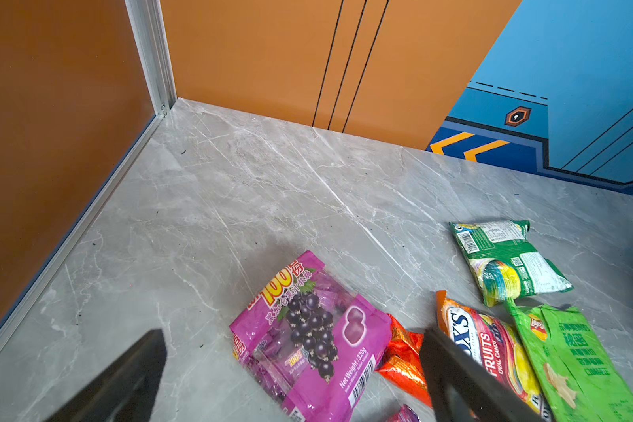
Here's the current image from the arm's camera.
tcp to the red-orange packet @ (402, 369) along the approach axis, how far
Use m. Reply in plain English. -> Along where the gripper points, the separation between its tips and the red-orange packet @ (402, 369) is 0.127 m.
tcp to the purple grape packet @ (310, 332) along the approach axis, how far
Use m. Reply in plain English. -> Along where the gripper points, the separation between its tips and the purple grape packet @ (310, 332) is 0.127 m.
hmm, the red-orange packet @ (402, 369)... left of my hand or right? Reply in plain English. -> In the photo, the red-orange packet @ (402, 369) is found to the right of the gripper.
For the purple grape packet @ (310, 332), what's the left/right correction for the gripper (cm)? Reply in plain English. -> Centering the tool tip on the purple grape packet @ (310, 332) calls for a sideways translation of 1.9 cm right.
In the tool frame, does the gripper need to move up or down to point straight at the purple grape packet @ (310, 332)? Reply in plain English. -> In the tool frame, the vertical direction toward the purple grape packet @ (310, 332) is down.
